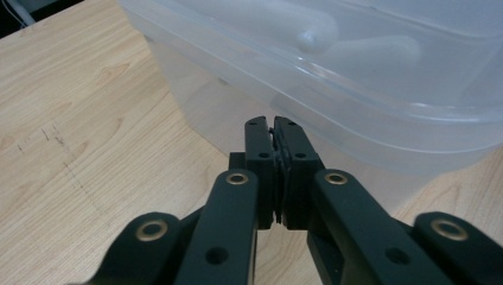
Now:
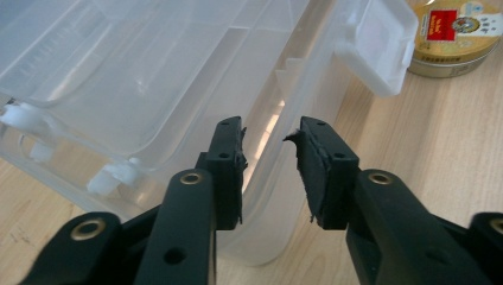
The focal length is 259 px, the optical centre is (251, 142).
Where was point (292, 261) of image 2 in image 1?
hidden
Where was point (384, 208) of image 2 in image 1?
on the gripper
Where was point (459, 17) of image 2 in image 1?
out of view
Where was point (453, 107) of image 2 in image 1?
out of view
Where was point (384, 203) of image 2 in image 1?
on the gripper
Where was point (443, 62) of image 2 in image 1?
out of view
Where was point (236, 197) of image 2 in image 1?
on the gripper
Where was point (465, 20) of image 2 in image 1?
out of view
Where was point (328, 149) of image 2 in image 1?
on the gripper
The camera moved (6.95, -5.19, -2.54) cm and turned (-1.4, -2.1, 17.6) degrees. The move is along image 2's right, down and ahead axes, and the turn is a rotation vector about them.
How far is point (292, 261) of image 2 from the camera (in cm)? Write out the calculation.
In image 1: hidden, so can't triangulate
Depth: about 17.0 cm
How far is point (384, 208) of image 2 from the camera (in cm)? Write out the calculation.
In image 1: it moves with the camera, so can't triangulate
Depth: about 5.9 cm
